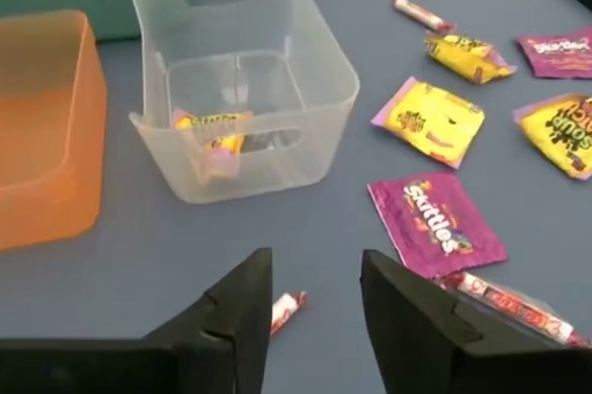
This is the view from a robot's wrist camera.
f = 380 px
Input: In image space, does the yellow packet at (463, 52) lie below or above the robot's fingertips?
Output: The yellow packet at (463, 52) appears above the robot's fingertips in the image.
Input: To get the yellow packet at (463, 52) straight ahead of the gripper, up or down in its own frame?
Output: In the gripper's frame, the vertical direction toward the yellow packet at (463, 52) is up.
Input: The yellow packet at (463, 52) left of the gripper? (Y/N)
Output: N
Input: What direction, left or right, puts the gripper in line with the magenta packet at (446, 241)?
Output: My answer: right.
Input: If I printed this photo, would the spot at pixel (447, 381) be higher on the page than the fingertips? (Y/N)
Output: N.
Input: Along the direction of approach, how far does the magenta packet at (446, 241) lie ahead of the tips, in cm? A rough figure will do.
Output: About 13 centimetres.
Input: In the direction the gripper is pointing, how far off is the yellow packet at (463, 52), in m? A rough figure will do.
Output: Something like 0.28 metres.
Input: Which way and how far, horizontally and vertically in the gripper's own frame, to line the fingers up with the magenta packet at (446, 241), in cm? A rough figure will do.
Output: It's 10 centimetres to the right and 6 centimetres down in the gripper's frame.
